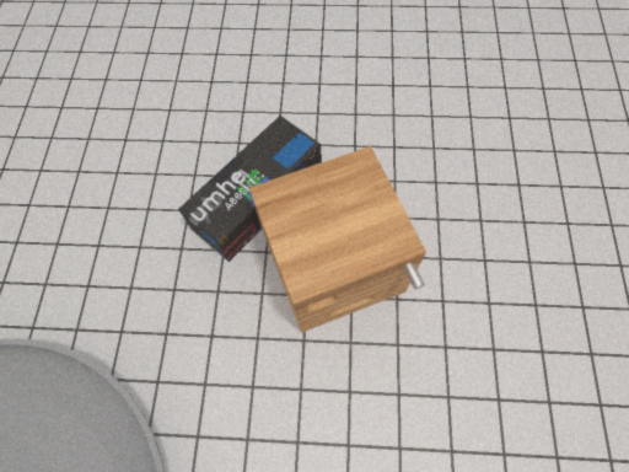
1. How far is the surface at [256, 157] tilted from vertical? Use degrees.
90 degrees.
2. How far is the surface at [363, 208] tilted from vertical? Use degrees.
90 degrees.
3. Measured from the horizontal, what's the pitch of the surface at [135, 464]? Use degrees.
27 degrees.
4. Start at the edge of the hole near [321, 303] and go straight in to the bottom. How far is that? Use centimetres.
0.4 cm.
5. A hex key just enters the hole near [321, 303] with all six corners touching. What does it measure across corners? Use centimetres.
1.8 cm.
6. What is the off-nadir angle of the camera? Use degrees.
24 degrees.
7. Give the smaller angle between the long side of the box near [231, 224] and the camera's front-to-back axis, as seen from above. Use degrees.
45 degrees.
